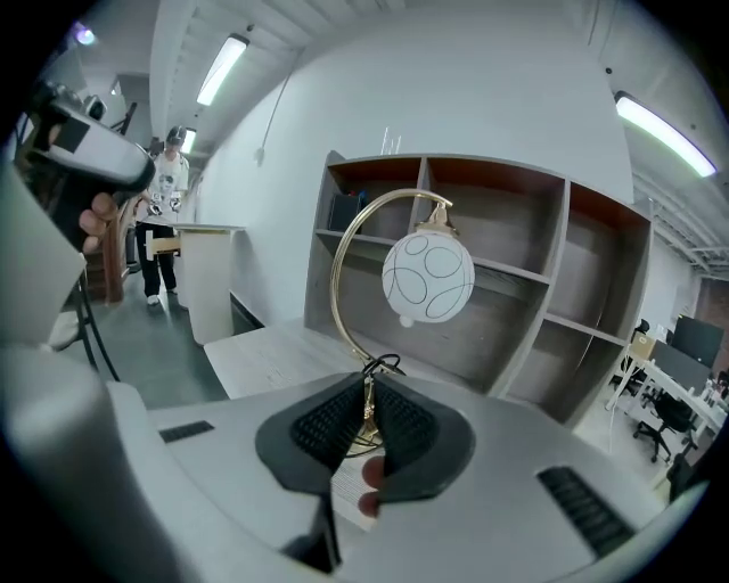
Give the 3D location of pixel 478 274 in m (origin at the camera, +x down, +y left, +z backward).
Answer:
(-0.038, -0.281, -0.402)

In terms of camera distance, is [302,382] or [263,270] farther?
[263,270]

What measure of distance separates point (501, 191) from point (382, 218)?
35.3 cm

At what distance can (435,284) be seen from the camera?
0.603ft

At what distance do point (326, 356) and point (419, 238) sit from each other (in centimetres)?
40.1

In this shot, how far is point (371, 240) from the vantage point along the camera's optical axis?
411 millimetres

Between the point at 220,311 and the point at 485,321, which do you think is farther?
the point at 220,311

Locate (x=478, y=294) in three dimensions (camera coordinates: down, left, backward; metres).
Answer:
(0.013, -0.290, -0.416)

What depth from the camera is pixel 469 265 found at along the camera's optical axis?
7.68 inches

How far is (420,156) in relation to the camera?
32.4 cm

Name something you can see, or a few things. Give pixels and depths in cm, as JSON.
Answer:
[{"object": "lamp", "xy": [428, 278], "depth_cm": 18.5}]

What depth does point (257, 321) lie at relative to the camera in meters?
1.167

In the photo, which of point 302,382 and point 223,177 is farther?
point 223,177

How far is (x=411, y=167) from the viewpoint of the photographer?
1.268 feet

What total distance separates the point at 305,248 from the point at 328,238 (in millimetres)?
273

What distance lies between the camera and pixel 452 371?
47.2 centimetres

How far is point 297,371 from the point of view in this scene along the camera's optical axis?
37.6cm

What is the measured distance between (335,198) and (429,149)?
0.333 metres
